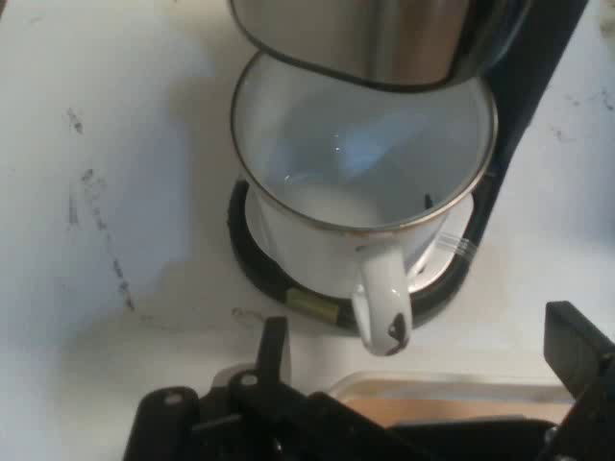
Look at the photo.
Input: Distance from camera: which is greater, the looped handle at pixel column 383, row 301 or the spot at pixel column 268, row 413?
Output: looped handle at pixel column 383, row 301
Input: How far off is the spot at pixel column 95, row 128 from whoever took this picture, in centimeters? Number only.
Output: 30.2
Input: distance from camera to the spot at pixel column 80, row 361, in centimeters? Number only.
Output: 25.2
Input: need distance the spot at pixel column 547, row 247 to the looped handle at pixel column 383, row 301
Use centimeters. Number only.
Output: 13.5
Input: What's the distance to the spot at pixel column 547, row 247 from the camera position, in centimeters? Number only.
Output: 28.1
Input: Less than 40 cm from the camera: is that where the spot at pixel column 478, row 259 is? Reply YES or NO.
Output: YES
